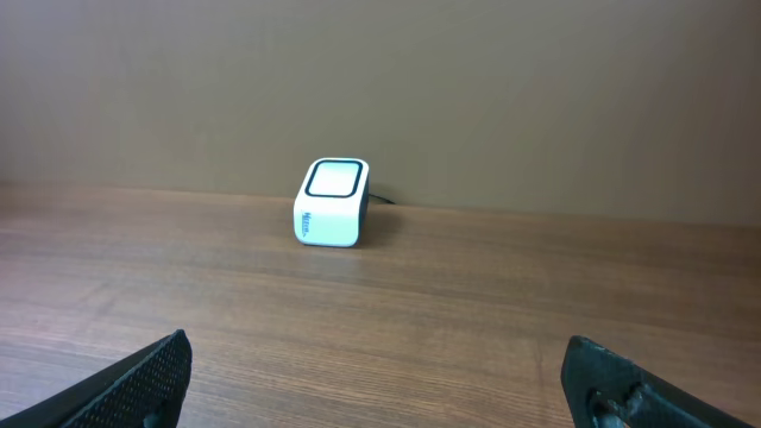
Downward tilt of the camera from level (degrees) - 25 degrees
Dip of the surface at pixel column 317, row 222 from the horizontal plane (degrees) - 84 degrees
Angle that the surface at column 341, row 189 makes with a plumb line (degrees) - 71 degrees
